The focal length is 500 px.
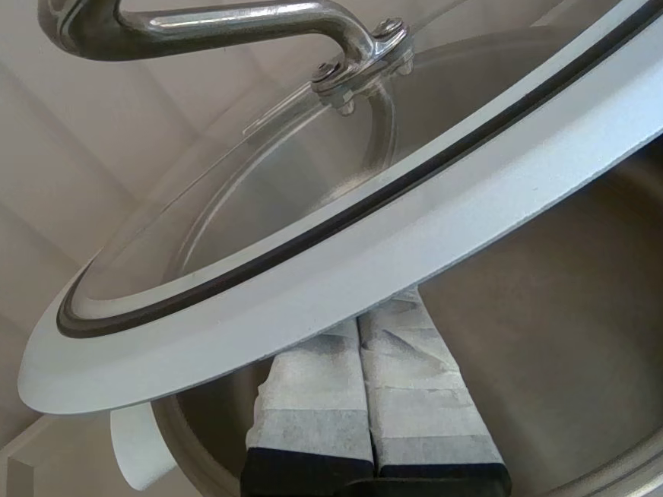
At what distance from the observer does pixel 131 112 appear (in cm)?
37.7

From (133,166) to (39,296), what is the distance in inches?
5.80

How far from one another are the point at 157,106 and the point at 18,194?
0.415 feet

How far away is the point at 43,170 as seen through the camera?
0.368 meters

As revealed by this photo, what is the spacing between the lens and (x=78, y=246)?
0.419 m

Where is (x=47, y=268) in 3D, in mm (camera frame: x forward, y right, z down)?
(412, -246, 17)

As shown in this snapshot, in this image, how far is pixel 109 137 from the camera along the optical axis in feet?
1.240

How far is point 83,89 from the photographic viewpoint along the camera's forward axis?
350 mm

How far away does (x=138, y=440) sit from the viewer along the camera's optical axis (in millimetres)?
252

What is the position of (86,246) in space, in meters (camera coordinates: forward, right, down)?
(0.422, -0.216, -0.002)

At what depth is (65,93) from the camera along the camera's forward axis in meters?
0.345

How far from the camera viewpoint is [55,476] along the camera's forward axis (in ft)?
1.323

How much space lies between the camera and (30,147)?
35.3 centimetres

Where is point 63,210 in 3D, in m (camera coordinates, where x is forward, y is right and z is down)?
(0.393, -0.220, -0.031)
